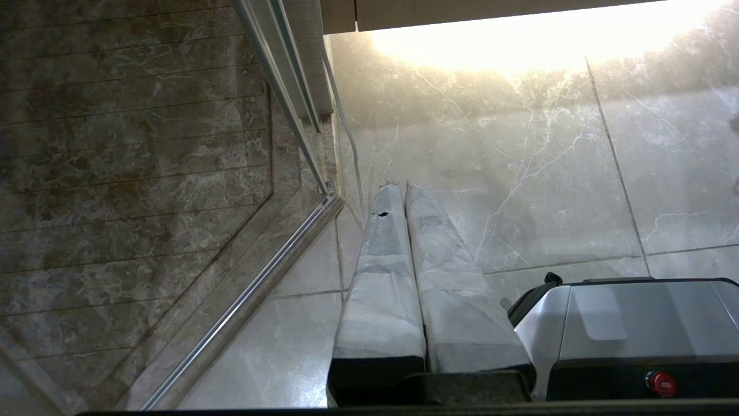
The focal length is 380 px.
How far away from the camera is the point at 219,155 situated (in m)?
0.76

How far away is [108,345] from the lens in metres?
0.66

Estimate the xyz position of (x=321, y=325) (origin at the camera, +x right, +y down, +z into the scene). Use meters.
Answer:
(-0.089, 0.198, 0.686)

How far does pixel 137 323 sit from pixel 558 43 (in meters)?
1.03

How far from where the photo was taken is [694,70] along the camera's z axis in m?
0.81

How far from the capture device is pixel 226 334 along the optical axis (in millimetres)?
662

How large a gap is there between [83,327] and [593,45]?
1.18m

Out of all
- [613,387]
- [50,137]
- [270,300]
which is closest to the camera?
[613,387]

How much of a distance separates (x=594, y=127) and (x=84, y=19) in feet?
3.78

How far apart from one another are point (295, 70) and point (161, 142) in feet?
1.31

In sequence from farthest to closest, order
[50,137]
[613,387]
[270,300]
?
[50,137] → [270,300] → [613,387]

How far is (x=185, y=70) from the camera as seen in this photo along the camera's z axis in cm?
81.4

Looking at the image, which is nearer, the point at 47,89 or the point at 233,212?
the point at 233,212

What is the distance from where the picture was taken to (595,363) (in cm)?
44.0

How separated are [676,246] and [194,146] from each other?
96.6 cm

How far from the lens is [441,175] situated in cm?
75.7

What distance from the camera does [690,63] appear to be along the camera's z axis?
816 millimetres

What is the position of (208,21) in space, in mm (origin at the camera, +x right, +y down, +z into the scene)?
(-364, -439, 840)

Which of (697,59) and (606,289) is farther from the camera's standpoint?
(697,59)

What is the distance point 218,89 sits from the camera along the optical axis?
2.627 ft

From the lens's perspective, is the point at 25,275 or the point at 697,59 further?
the point at 697,59

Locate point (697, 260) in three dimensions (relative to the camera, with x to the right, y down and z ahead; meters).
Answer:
(0.620, 0.083, 0.709)

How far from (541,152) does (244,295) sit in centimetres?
64.3
